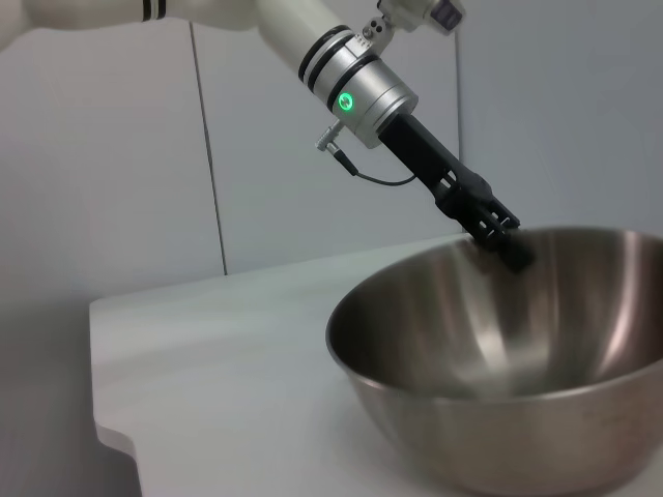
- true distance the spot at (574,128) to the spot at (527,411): 591 mm
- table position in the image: (228,342)
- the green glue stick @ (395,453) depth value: no green glue stick in this image
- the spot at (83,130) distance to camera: 797 mm
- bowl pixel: (497,351)
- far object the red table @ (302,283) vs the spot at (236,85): not in frame
